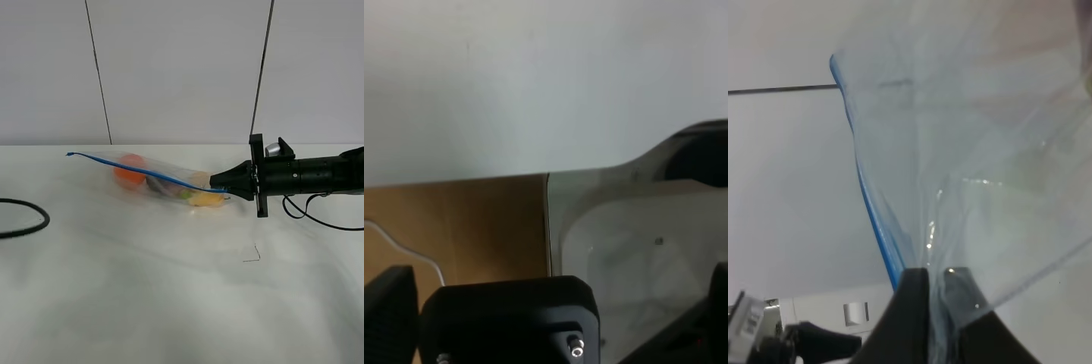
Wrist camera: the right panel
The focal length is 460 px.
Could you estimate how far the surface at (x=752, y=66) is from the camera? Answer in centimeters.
around 70 cm
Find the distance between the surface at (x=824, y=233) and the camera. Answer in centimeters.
around 86 cm
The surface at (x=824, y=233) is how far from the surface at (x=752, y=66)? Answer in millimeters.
around 321 mm
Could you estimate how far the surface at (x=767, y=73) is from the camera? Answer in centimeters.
around 71 cm
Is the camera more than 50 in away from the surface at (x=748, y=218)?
no
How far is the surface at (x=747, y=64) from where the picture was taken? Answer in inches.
around 28 in
